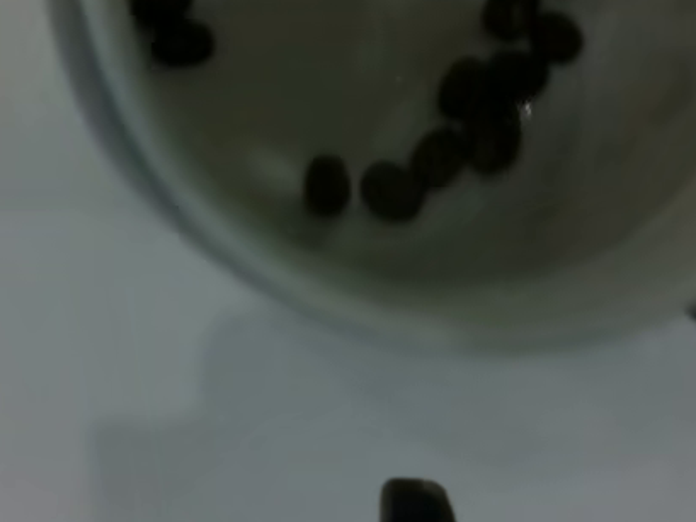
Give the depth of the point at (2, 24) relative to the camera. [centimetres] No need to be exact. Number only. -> 18
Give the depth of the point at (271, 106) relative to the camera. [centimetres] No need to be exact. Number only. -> 19
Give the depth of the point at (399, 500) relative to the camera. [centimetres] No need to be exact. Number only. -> 12
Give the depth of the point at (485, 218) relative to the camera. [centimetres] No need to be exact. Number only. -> 20
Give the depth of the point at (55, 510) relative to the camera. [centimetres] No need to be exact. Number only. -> 20
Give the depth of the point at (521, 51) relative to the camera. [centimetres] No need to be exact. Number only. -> 19
